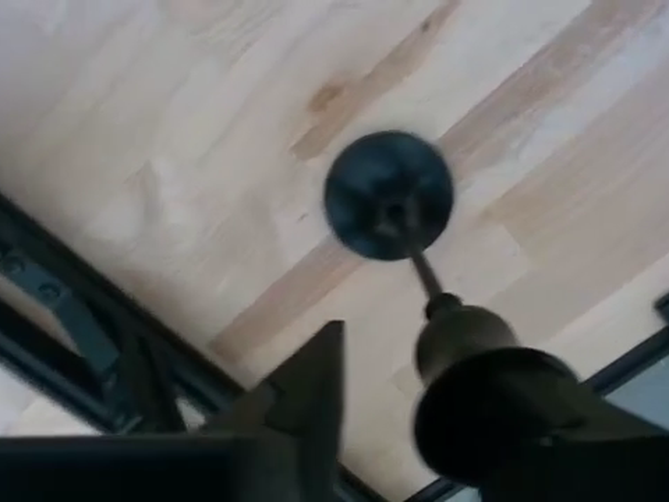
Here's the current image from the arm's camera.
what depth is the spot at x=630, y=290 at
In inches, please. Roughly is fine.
Roughly 10 in from the viewpoint.
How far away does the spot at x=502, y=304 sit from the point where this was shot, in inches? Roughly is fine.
About 10 in.
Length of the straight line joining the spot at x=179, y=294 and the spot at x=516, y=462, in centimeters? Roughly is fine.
Roughly 23 cm.
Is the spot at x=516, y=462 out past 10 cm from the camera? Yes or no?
no
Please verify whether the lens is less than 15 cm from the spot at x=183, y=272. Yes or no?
no
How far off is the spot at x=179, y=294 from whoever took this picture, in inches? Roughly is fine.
It's about 10 in away.
